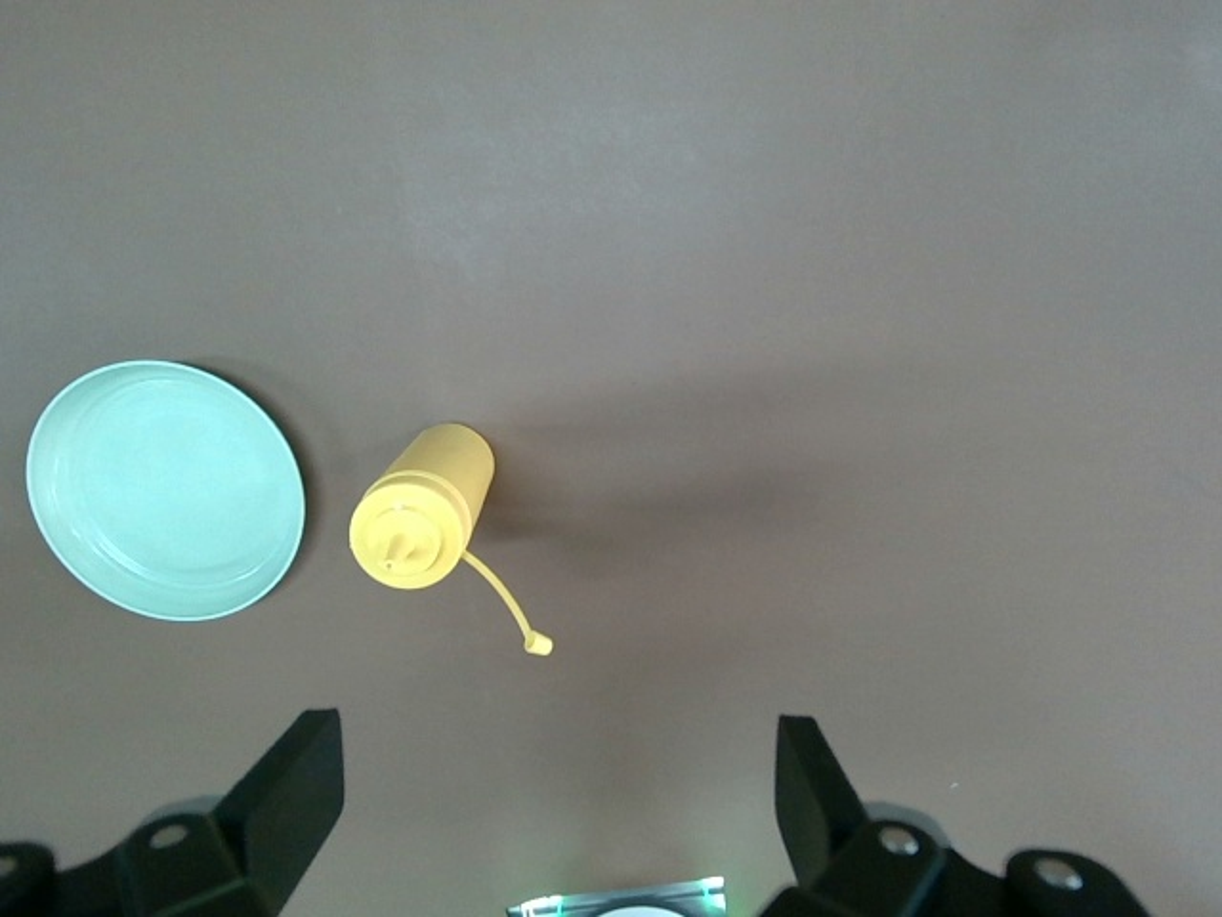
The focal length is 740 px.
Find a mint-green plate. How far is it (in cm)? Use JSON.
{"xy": [163, 482], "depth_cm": 55.3}
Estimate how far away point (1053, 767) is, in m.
0.647
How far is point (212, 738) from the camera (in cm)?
61.7
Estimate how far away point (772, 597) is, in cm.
59.7
